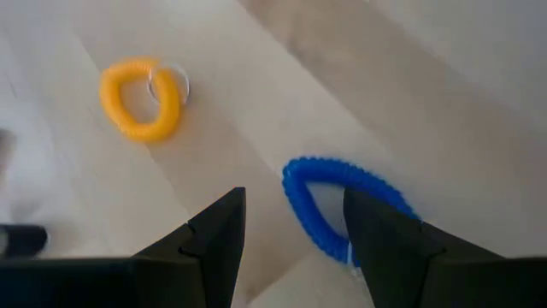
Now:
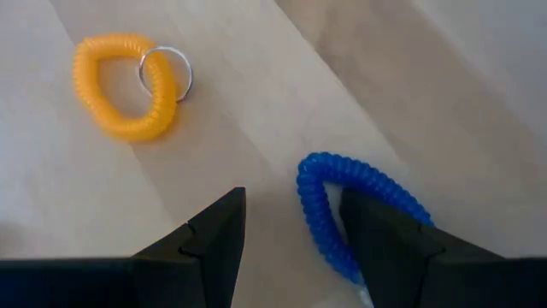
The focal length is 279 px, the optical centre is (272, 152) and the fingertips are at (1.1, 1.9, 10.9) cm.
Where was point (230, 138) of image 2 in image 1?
[227, 135]
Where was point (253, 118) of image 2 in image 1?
[246, 119]
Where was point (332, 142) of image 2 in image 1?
[319, 140]
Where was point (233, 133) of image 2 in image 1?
[230, 132]
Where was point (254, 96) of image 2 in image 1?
[244, 99]
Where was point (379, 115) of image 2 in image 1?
[357, 110]
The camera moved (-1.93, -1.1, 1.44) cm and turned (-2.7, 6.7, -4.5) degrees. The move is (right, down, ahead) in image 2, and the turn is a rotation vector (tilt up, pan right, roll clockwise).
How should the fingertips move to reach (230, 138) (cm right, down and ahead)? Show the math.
In image 1: (227, 135)
Lens distortion: small
Without the rotation = (227, 135) rotated by (2.7, -6.7, 4.5) degrees = (195, 116)
Parallax in x = 195 − 230 = -35 px
Pixels from centre = 195 − 272 = -77 px
Depth = (focal length × move right − pixels from centre × move ahead) / parallax = (279 × (-1.93) − (-77) × 1.44) / (-35) = (-538.47 − (-110.88)) / (-35) = -427.59 / (-35) = 12.2 cm
Right of the camera = (x − centre x) × depth / focal length = (230 − 272) × 12.2 / 279 = -1.8 cm
Down from the camera = (y − centre y) × depth / focal length = (138 − 152) × 12.2 / 279 = -0.6 cm
From the fingertips = (right, down, depth) − fingertips = (-1.8, -0.6, 12.2) − (1.1, 1.9, 10.9) = (-2.9, -2.5, 1.3) cm
Between the fingers? no
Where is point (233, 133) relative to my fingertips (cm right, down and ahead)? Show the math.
In image 1: (230, 132)
Lens distortion: small
Without the rotation = (230, 132) rotated by (2.7, -6.7, 4.5) degrees = (198, 113)
Parallax in x = 198 − 233 = -35 px
Pixels from centre = 198 − 272 = -74 px
Depth = (focal length × move right − pixels from centre × move ahead) / parallax = (279 × (-1.93) − (-74) × 1.44) / (-35) = (-538.47 − (-106.56)) / (-35) = -431.91 / (-35) = 12.3 cm
Right of the camera = (x − centre x) × depth / focal length = (233 − 272) × 12.3 / 279 = -1.7 cm
Down from the camera = (y − centre y) × depth / focal length = (133 − 152) × 12.3 / 279 = -0.8 cm
From the fingertips = (right, down, depth) − fingertips = (-1.7, -0.8, 12.3) − (1.1, 1.9, 10.9) = (-2.8, -2.7, 1.4) cm
Between the fingers? no
